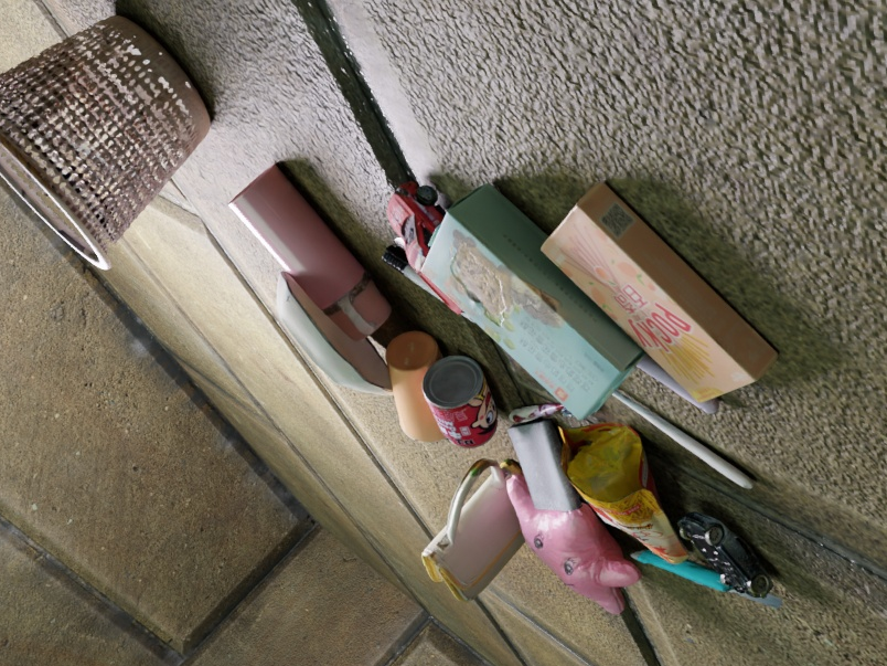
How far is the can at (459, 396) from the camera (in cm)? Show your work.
Edge pixels: (441, 358), (482, 445)
Actual span ≈ 10.3 cm
Span in pixels = √((482 − 441)² + (445 − 358)²) = 96 px
Focal length ≈ 1010 px
Depth = focal length × actual span / span in pixels = 1010 × 10.3 / 96 = 108.4 cm
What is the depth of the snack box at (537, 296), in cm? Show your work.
Edge pixels: (445, 214), (619, 388)
Actual span ≈ 18.0 cm
Span in pixels = √((619 − 445)² + (388 − 214)²) = 246 px
Depth = focal length × actual span / span in pixels = 1010 × 18.0 / 246 = 73.9 cm
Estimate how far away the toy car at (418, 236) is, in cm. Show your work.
Edge pixels: (431, 187), (452, 311)
Actual span ≈ 10.1 cm
Span in pixels = √((452 − 431)² + (311 − 187)²) = 126 px
Depth = focal length × actual span / span in pixels = 1010 × 10.1 / 126 = 81.0 cm
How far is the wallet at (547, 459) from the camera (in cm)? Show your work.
Edge pixels: (530, 421), (558, 511)
Actual span ≈ 10.0 cm
Span in pixels = √((558 − 530)² + (511 − 421)²) = 94 px
Depth = focal length × actual span / span in pixels = 1010 × 10.0 / 94 = 107.4 cm
